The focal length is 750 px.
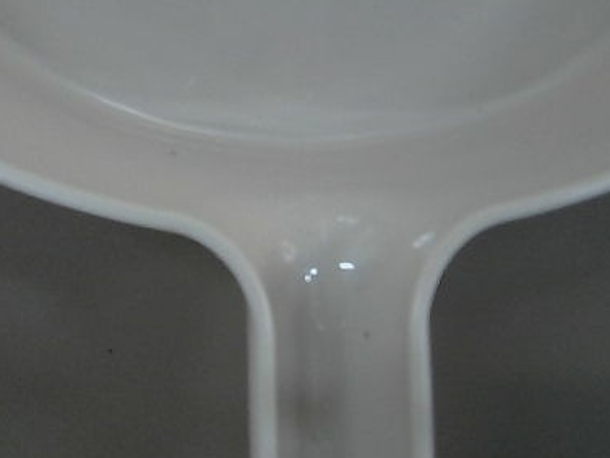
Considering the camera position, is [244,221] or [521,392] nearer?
[244,221]

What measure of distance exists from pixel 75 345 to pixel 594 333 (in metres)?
0.143

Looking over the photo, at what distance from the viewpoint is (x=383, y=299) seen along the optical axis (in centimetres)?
14.1

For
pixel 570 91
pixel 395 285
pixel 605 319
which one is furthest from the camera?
pixel 605 319

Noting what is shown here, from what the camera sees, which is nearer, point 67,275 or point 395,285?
point 395,285

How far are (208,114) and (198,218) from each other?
5.1 centimetres

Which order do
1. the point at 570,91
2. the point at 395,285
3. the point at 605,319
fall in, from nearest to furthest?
the point at 395,285, the point at 570,91, the point at 605,319

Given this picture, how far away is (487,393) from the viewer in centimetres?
21.9

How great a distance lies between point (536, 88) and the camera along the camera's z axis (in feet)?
0.604

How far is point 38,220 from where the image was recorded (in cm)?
18.6

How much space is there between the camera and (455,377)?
0.709 feet

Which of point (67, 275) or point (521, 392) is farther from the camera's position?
point (521, 392)

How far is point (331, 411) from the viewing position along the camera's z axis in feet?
0.457

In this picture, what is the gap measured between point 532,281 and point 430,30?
0.077 metres

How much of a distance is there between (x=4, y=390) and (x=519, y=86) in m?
0.151

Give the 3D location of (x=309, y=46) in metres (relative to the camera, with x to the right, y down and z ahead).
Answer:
(0.001, -0.044, 0.181)

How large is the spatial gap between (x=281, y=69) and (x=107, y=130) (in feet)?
0.145

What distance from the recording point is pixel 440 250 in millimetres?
135

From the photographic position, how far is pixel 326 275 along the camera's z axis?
14.4cm

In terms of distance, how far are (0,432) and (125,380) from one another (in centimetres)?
3.5

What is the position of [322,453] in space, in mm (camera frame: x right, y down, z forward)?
(3, 41, 139)

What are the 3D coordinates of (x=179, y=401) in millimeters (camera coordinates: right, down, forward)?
(-33, 45, 200)

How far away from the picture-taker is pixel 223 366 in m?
0.199
